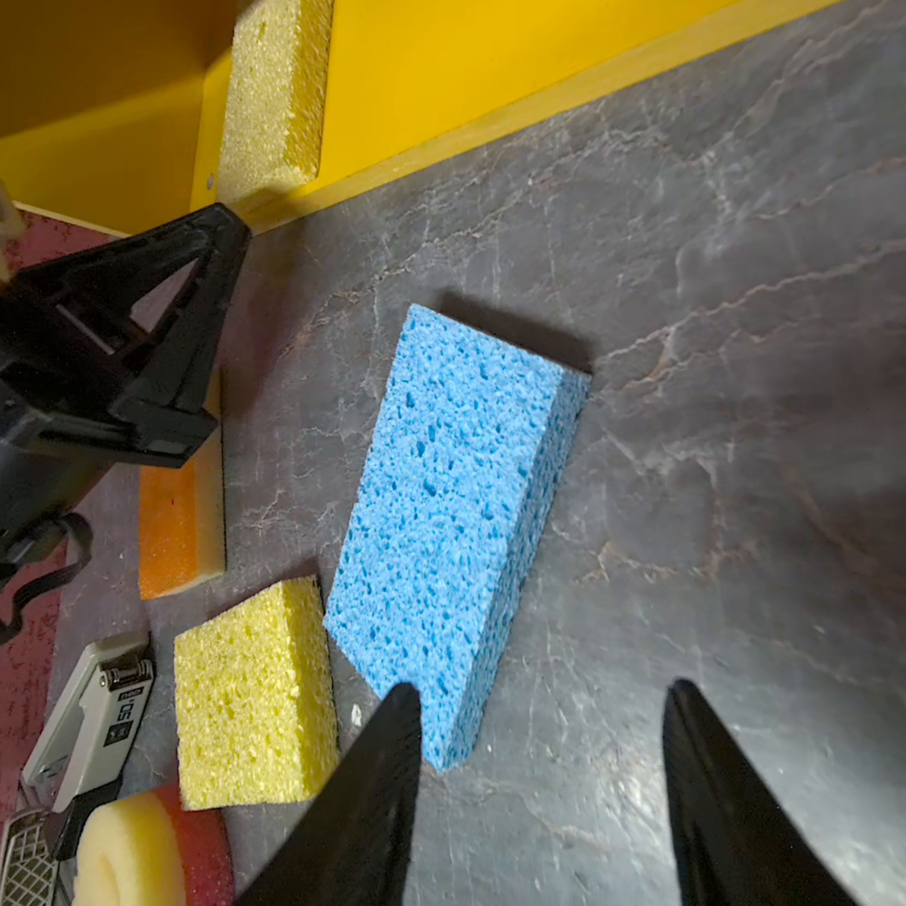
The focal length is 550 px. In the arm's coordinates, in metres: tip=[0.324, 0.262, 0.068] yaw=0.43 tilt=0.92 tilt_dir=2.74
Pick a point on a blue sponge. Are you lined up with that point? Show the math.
Blue sponge: at (480, 408)
Where the gripper would land if it went straight down: (682, 654)
Offset right in the image: about -0.056 m
Offset up in the image: about 0.062 m
Image right, in the arm's axes = (cos(yaw), sin(yaw)) = (cos(0.43), sin(0.43)) = (0.909, 0.417)
Image up, in the arm's axes = (-sin(yaw), cos(yaw)) = (-0.417, 0.909)
Move = offset right * image right + offset up * image up = -0.056 * (0.909, 0.417) + 0.062 * (-0.417, 0.909) = (-0.077, 0.033) m
Target = tip + move = (0.324, 0.262) + (-0.077, 0.033) = (0.247, 0.295) m
Length of the move = sqrt((-0.077)^2 + 0.033^2) = 0.084 m
Lined up (within 0.02 m)? 0.084 >= 0.02, so no
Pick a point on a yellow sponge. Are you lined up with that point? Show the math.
Yellow sponge: at (256, 702)
Where the gripper would land if it went straight down: (682, 654)
Offset right in the image: about -0.184 m
Offset up in the image: about -0.044 m
Image right, in the arm's axes = (cos(yaw), sin(yaw)) = (cos(0.43), sin(0.43)) = (0.909, 0.417)
Image up, in the arm's axes = (-sin(yaw), cos(yaw)) = (-0.417, 0.909)
Move = offset right * image right + offset up * image up = -0.184 * (0.909, 0.417) + (-0.044) * (-0.417, 0.909) = (-0.149, -0.117) m
Target = tip + move = (0.324, 0.262) + (-0.149, -0.117) = (0.175, 0.145) m
Length of the move = sqrt((-0.149)^2 + (-0.117)^2) = 0.189 m
Lined up (within 0.02 m)? 0.189 >= 0.02, so no
